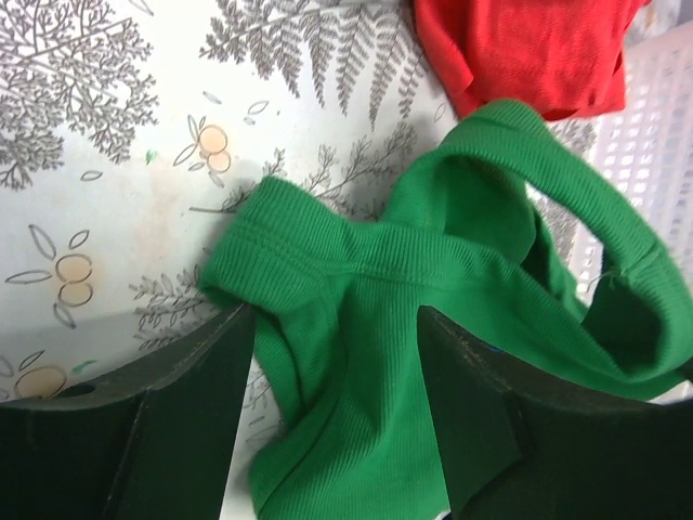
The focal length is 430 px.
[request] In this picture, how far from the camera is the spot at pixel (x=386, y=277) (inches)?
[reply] Depth: 6.6 in.
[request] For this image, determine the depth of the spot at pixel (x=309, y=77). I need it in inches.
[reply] I'd estimate 6.6 in.
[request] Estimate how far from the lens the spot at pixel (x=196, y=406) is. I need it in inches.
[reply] The spot at pixel (x=196, y=406) sits about 3.7 in away.
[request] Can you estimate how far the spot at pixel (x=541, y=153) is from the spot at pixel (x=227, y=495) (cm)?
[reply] Best guess: 18.8 cm.
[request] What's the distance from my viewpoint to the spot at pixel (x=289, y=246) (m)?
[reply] Around 0.147 m.
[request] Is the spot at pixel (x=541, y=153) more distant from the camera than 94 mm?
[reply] yes
